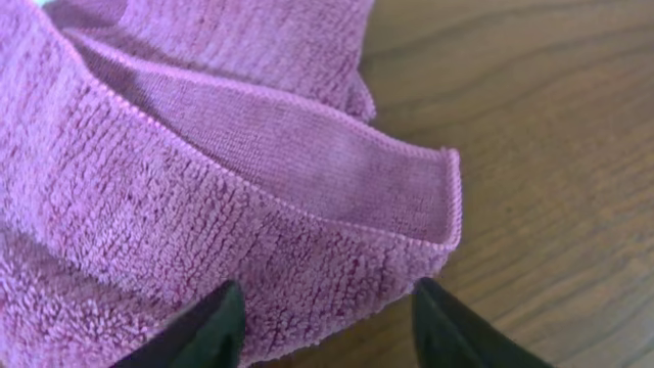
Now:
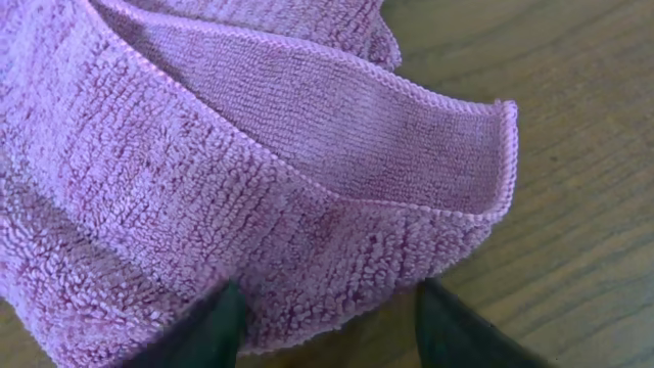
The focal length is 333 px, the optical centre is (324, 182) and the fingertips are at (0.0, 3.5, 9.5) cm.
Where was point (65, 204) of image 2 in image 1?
[46, 241]
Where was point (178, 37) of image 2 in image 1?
[169, 85]
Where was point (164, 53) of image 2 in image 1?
[155, 100]
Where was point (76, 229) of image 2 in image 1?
[57, 263]
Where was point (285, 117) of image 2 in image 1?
[267, 161]
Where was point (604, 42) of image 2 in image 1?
[553, 106]
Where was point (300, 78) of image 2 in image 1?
[282, 126]
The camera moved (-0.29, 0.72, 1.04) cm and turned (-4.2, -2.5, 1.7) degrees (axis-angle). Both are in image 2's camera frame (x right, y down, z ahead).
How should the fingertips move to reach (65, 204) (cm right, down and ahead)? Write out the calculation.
In image 1: (46, 241)
Lens distortion: small
Corrected for the turn = (46, 241) rotated by (4.2, 2.5, -1.7) degrees = (74, 222)
Parallax in y = 222 − 204 = 18 px
Pixels from centre = 222 − 182 = 40 px
Depth = (focal length × move down − pixels from centre × move ahead) ÷ parallax = (333 × 0.72 − 40 × 1.04) ÷ 18 = (239.76 − 41.6) ÷ 18 = 198.16 ÷ 18 = 11.0 cm
Right of the camera = (x − centre x) × depth ÷ focal length = (65 − 324) × 11.0 ÷ 333 = -8.6 cm
Down from the camera = (y − centre y) × depth ÷ focal length = (204 − 182) × 11.0 ÷ 333 = 0.7 cm
Offset = (right, down, depth) − fingertips = (-8.6, 0.7, 11.0) − (0.0, 3.5, 9.5) = (-8.6, -2.8, 1.5) cm
Would closing now pinch that exact spot? no
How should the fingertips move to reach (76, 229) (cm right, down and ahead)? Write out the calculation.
In image 1: (57, 263)
Lens distortion: small, but the shift is too small to rely on once the turn is undone
Depth by eye ≈ 10.5 cm
Right of the camera = (x − centre x) × depth ÷ focal length = (76 − 324) × 10.5 ÷ 333 = -7.8 cm
Down from the camera = (y − centre y) × depth ÷ focal length = (229 − 182) × 10.5 ÷ 333 = 1.5 cm
Offset = (right, down, depth) − fingertips = (-7.8, 1.5, 10.5) − (0.0, 3.5, 9.5) = (-7.8, -2.0, 1.0) cm
Would closing now pinch that exact spot? no
